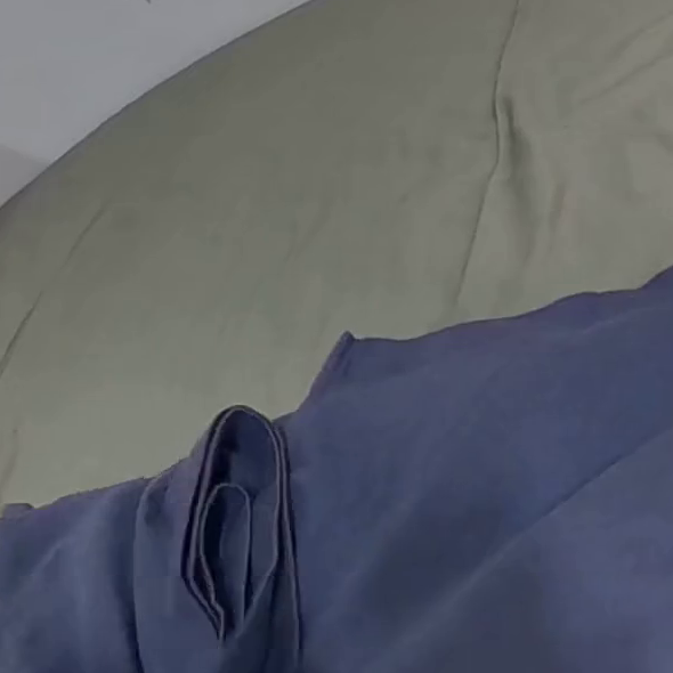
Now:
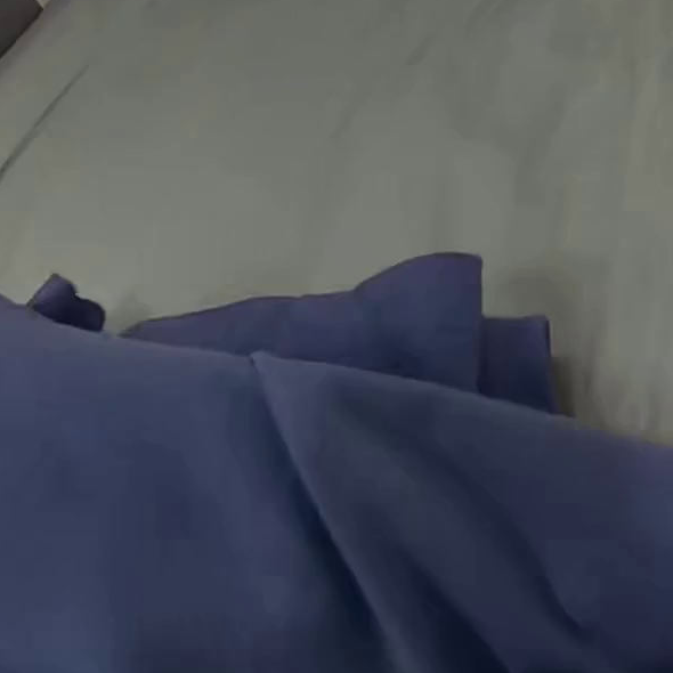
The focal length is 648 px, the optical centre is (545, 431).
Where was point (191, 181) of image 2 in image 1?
[134, 393]
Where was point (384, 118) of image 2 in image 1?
[240, 339]
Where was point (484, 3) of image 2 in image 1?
[291, 244]
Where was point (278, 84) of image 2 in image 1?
[177, 320]
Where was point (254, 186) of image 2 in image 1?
[173, 393]
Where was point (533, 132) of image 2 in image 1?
[315, 337]
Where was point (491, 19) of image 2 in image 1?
[295, 257]
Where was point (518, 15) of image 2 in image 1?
[310, 251]
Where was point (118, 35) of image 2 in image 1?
[53, 274]
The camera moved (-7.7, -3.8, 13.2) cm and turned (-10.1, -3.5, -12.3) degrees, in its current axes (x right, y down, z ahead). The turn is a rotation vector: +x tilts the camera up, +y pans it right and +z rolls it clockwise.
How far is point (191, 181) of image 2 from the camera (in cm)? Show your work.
Same point in image 1: (134, 393)
Lens distortion: too large to triangulate
Depth by eye ≈ 21.8 cm
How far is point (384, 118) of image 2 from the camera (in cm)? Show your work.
Same point in image 1: (240, 339)
Lens distortion: too large to triangulate
Depth by eye ≈ 20.0 cm
